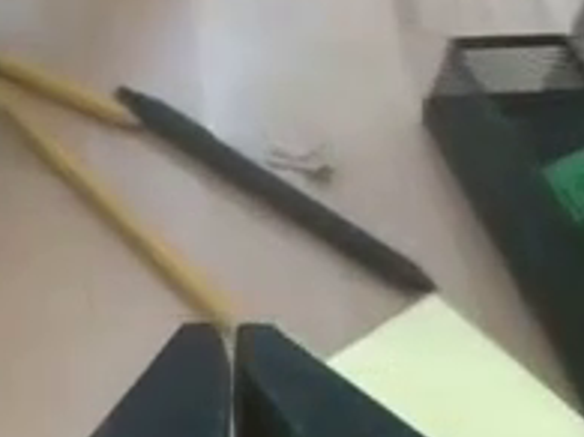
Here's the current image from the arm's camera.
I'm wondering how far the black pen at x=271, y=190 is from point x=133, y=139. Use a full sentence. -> Going straight from point x=133, y=139 to the black pen at x=271, y=190 covers 5.8 cm.
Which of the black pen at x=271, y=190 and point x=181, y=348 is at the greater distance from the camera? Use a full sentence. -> Between the black pen at x=271, y=190 and point x=181, y=348, the more distant from the lens is the black pen at x=271, y=190.
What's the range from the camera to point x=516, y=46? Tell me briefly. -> The range from the camera to point x=516, y=46 is 41.2 cm.
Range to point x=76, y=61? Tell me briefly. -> Point x=76, y=61 has a depth from the camera of 40.3 cm.
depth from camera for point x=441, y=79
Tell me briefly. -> The distance from the camera to point x=441, y=79 is 41.0 cm.
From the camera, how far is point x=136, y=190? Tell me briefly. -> The z-distance from the camera to point x=136, y=190 is 36.0 cm.
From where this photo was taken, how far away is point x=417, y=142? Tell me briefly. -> The scene depth at point x=417, y=142 is 41.4 cm.
